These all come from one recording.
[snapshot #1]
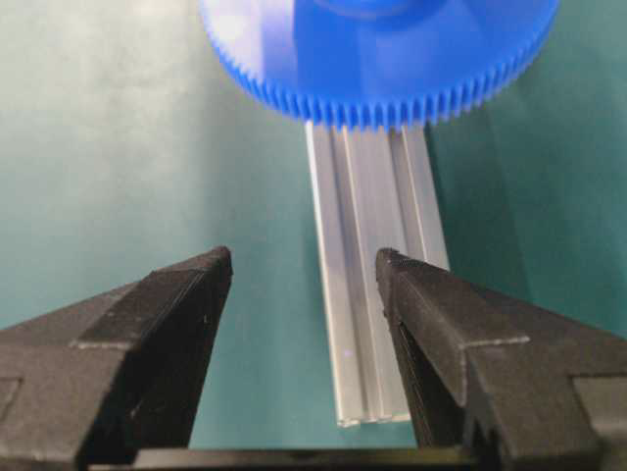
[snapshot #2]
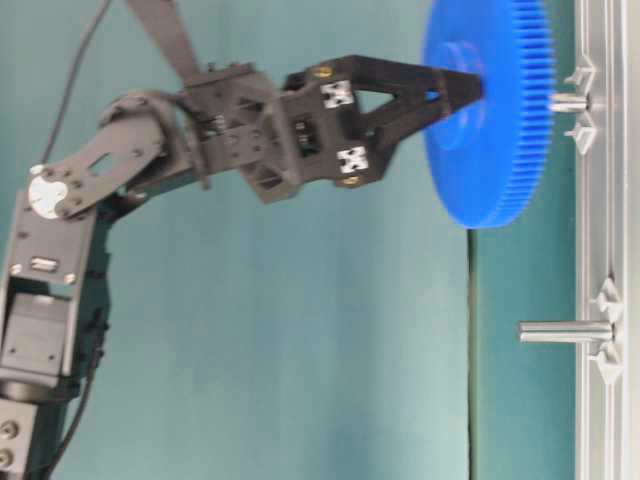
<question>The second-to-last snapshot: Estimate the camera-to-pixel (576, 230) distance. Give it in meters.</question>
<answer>0.324 m</answer>
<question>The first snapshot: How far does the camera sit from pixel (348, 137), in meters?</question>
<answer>0.329 m</answer>
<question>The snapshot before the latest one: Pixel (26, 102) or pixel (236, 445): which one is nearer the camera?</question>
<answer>pixel (236, 445)</answer>
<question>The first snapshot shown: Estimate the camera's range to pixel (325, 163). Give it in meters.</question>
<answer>0.323 m</answer>
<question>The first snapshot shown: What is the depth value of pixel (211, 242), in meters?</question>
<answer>0.332 m</answer>
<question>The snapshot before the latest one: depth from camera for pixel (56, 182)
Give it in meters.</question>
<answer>0.351 m</answer>
